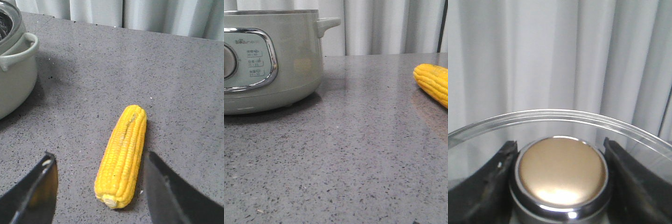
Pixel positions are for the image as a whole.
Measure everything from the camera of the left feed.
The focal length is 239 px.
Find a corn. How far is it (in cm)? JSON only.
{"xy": [122, 152], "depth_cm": 29.8}
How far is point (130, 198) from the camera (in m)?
0.280
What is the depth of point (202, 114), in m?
0.409
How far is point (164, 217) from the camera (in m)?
0.083
